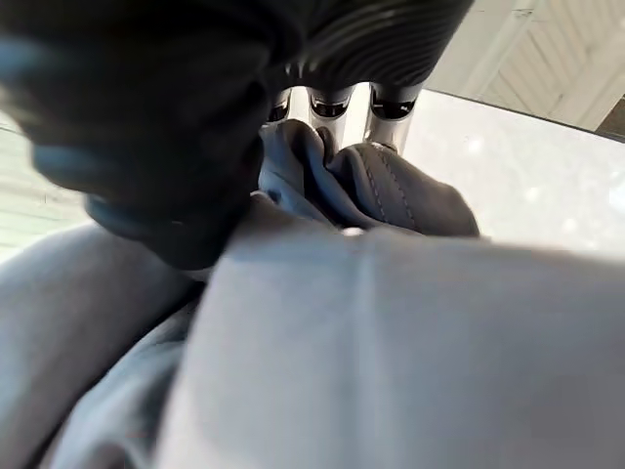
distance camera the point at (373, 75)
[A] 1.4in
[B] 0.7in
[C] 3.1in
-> [C] 3.1in
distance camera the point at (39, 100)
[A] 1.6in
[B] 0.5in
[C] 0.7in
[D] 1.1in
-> [A] 1.6in
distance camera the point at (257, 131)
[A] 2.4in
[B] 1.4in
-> [A] 2.4in
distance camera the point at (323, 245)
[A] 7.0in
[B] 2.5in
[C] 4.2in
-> [B] 2.5in
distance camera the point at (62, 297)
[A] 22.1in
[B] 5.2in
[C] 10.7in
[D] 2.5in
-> [D] 2.5in
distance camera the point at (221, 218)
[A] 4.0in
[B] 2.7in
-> [B] 2.7in
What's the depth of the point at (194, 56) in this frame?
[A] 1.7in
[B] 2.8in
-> [A] 1.7in
